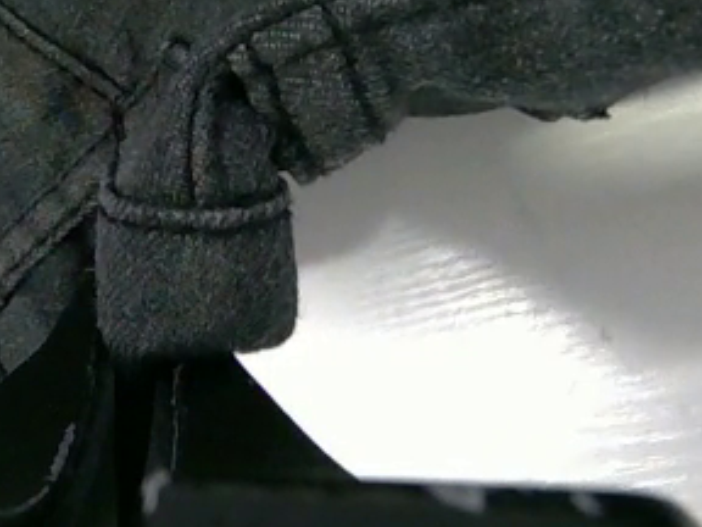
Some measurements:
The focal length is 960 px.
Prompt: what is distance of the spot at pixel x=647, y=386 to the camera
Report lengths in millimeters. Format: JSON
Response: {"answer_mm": 179}

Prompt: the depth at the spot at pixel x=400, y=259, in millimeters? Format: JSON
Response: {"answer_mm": 187}

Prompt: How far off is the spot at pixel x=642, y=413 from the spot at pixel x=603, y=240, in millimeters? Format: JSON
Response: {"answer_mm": 32}

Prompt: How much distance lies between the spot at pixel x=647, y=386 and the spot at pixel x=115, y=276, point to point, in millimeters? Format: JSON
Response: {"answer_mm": 107}

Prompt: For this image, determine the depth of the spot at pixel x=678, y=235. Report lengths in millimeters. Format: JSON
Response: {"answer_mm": 168}

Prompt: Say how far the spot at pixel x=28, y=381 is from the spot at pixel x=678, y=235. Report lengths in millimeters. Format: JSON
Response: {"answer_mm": 114}

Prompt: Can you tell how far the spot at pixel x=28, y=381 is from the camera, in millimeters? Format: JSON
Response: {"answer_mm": 95}

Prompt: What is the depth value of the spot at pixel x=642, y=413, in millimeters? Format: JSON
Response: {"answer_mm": 181}

